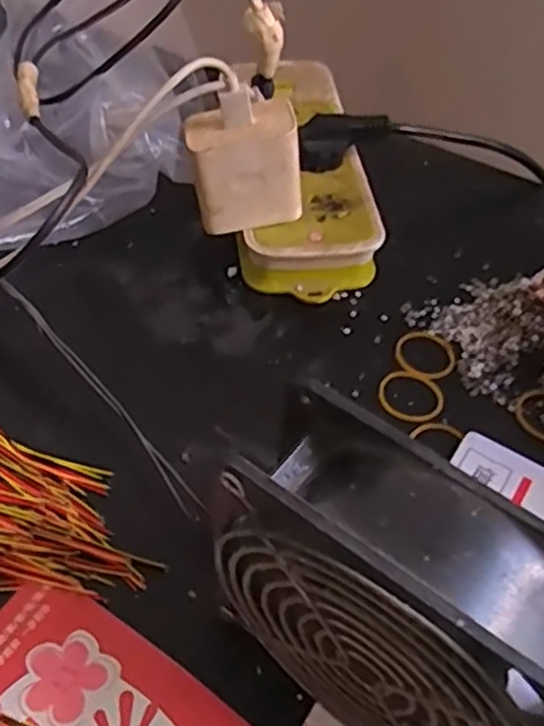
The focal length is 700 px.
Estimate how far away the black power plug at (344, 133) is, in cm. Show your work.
Edges: (298, 132), (390, 132)
Physical size ≈ 5.4 cm
Size in pixels = 390 − 298 = 92 px
Depth = focal length × physical size ÷ size in pixels = 700 × 5.4 ÷ 92 = 41.1 cm
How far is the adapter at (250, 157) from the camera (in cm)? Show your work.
Edges: (219, 109), (243, 231)
Physical size ≈ 6.3 cm
Size in pixels = √((243 − 219)² + (231 − 109)²) = 124 px
Depth = focal length × physical size ÷ size in pixels = 700 × 6.3 ÷ 124 = 35.6 cm
